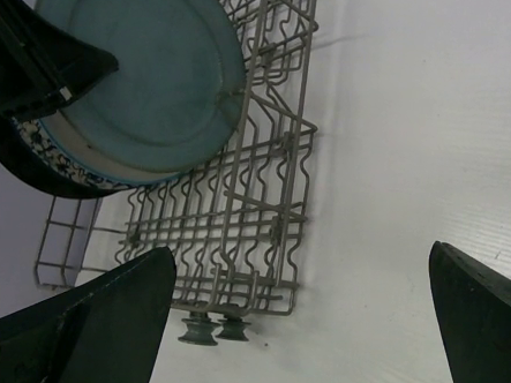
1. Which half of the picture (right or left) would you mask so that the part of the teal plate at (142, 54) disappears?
left
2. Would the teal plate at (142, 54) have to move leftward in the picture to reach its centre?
no
